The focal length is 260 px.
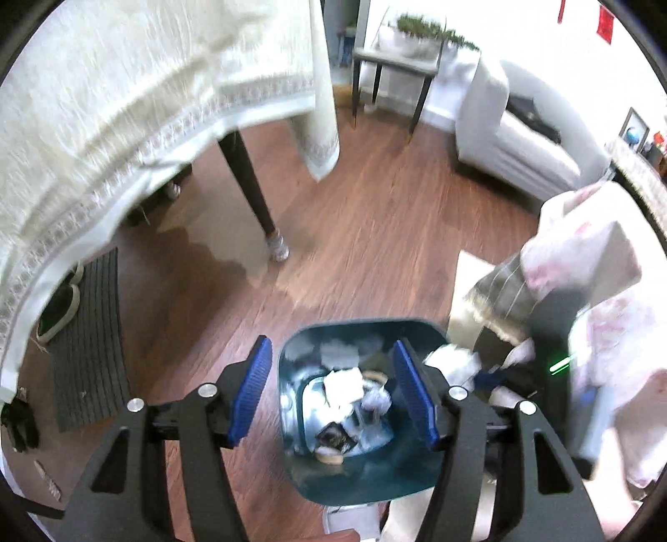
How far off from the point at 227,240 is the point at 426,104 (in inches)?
56.69

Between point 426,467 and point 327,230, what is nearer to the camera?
point 426,467

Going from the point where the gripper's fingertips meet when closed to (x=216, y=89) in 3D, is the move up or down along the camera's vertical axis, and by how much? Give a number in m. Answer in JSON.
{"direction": "up", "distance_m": 0.235}

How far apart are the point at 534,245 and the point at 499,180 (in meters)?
1.08

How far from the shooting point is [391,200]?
2.823 ft

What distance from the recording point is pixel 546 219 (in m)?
0.32

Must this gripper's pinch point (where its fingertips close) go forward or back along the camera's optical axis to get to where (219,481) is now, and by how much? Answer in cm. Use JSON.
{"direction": "back", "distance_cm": 8.8}

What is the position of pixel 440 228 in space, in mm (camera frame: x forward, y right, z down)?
(809, 372, -166)

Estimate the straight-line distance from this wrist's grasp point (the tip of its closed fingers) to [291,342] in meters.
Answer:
0.18

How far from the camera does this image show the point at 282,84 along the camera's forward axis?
0.24m

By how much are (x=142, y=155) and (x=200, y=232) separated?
24.42 inches

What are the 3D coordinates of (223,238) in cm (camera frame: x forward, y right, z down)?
(71.7, -32.5, -11.5)

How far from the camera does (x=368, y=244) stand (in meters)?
0.74

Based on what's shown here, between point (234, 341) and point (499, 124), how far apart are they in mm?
1169

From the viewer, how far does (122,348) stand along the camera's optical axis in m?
0.50

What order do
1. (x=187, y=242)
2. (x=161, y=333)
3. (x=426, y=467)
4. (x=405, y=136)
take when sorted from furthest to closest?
(x=405, y=136), (x=187, y=242), (x=161, y=333), (x=426, y=467)

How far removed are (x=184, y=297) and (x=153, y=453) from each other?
650 mm

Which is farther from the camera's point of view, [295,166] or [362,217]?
[295,166]

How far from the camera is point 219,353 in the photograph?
539mm

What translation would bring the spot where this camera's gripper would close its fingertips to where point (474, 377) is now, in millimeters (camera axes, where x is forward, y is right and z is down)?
(70, 133, 59)

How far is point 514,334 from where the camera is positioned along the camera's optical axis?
1.067 feet

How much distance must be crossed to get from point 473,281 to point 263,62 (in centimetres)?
75.2

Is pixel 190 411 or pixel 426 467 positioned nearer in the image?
pixel 190 411

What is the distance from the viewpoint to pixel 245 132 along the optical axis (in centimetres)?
109.0

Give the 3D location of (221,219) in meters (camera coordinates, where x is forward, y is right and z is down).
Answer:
(0.759, -0.357, -0.185)

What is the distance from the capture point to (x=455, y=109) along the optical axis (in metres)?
1.20

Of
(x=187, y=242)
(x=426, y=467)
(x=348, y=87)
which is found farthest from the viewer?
(x=348, y=87)
